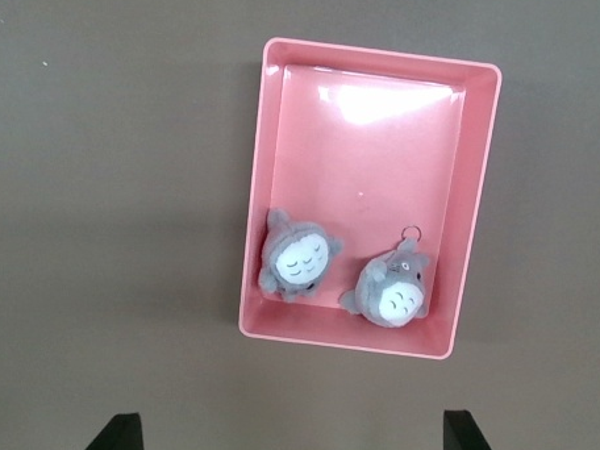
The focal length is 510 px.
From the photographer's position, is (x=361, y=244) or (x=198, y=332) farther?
(x=198, y=332)

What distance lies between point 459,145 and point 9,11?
55.9cm

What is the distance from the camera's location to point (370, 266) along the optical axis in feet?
1.964

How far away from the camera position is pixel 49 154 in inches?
25.81

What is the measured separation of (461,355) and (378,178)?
0.264 metres

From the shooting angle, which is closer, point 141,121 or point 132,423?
point 132,423

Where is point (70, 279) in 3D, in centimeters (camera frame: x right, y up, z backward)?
(-30.4, -7.3, -68.8)

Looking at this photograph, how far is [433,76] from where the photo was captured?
0.570m

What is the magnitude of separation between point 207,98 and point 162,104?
0.183ft

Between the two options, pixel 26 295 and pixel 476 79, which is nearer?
pixel 476 79

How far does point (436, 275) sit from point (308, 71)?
29.8cm

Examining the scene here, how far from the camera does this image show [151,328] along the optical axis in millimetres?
693

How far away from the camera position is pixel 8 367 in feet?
2.372

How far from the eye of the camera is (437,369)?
0.673m

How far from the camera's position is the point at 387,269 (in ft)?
1.947

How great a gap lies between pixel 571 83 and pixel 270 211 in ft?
1.288

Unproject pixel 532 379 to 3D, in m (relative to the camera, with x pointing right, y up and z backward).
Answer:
(0.314, -0.209, -0.665)

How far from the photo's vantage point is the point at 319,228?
612 mm

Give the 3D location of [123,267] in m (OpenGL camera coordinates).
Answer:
(-0.231, -0.056, -0.679)

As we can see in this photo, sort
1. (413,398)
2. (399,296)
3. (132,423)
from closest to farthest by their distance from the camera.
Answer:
(132,423), (399,296), (413,398)

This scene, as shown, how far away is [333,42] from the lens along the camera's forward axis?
59.9 cm

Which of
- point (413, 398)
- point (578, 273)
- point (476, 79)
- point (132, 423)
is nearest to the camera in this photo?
point (132, 423)
